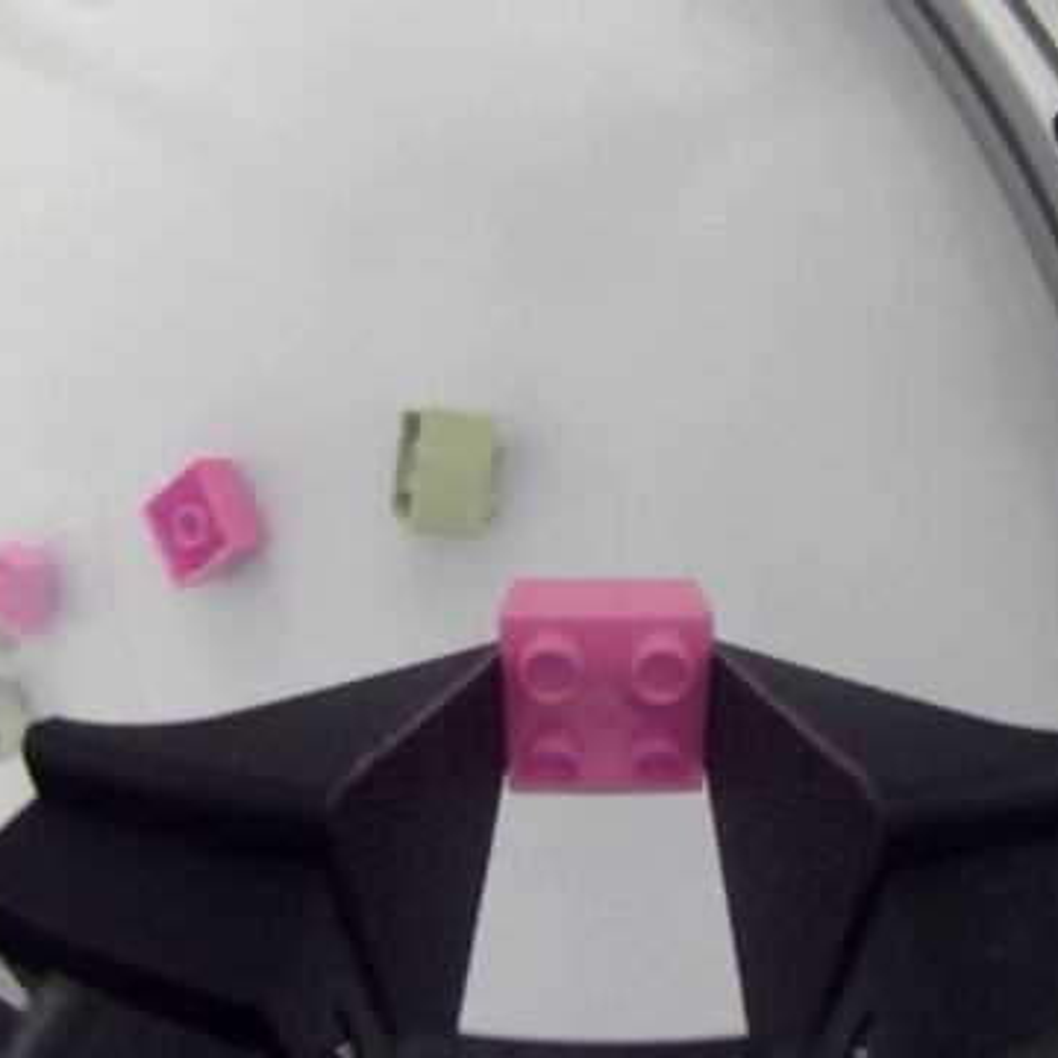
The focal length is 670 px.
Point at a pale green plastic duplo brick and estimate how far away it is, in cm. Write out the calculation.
Position in the image: (451, 439)
Endpoints: (440, 534), (452, 408)
Apparent span = sqrt((452 - 440)**2 + (534 - 408)**2) = 127 px
Real span ~ 3.1 cm
Depth = focal length * real span / apparent span = 670 * 3.1 / 127 = 16.4 cm
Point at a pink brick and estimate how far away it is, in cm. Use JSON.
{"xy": [204, 518], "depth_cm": 18.2}
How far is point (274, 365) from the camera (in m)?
0.199
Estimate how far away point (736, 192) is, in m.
0.184
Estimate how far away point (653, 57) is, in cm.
18.6
